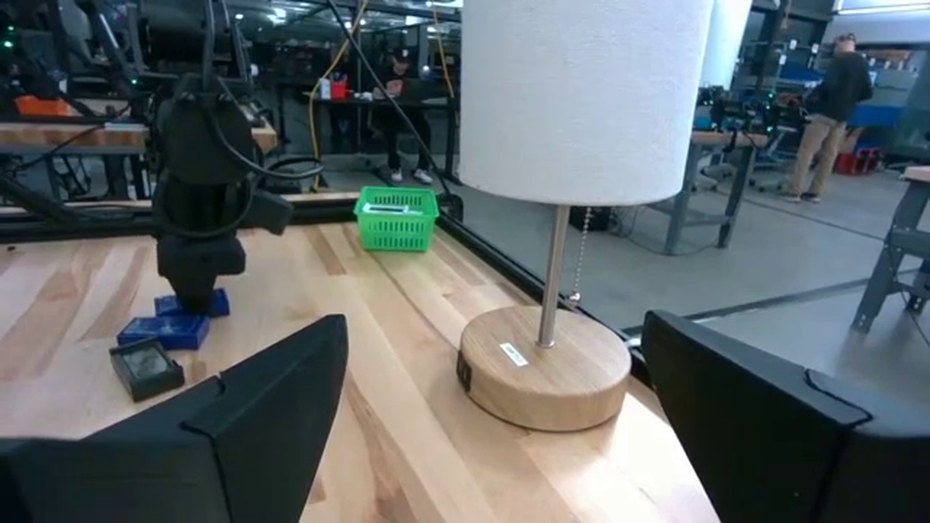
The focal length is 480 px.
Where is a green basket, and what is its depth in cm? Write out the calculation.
Pixel: (393, 233)
Edge pixels: (357, 217), (433, 221)
Apparent span = √((433 − 357)² + (221 − 217)²) = 76 px
Real span ≈ 10.1 cm
Depth = focal length × real span ÷ apparent span = 480 × 10.1 ÷ 76 = 63.8 cm
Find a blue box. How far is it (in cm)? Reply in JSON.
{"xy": [179, 331], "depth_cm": 40.0}
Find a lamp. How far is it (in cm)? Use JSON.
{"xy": [583, 67], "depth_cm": 25.1}
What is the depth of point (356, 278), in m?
0.56
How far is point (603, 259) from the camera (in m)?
3.14
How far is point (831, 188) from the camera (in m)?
5.41
